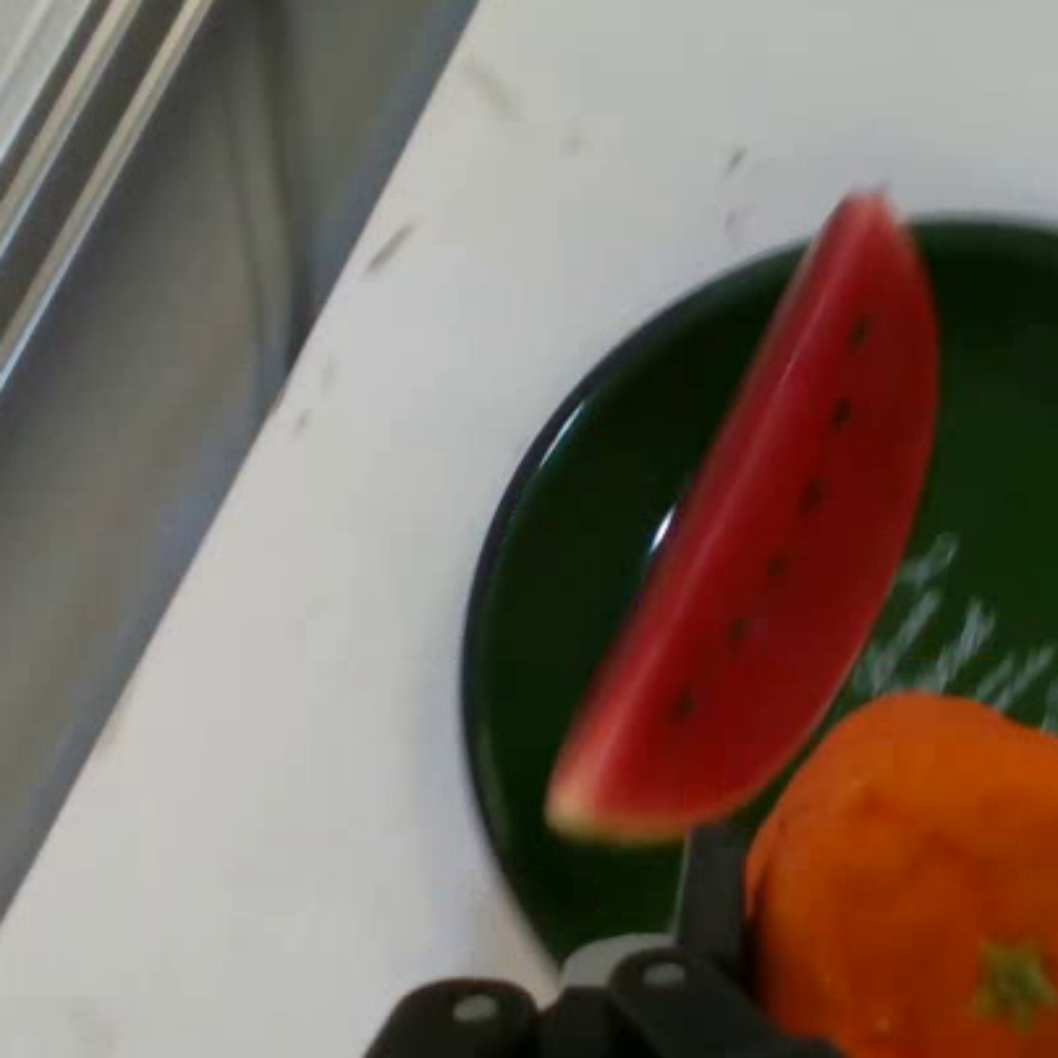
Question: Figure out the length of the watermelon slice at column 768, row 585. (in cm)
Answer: Roughly 13.8 cm.

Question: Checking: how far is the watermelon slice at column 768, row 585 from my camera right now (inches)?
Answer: About 13.6 in from the camera.

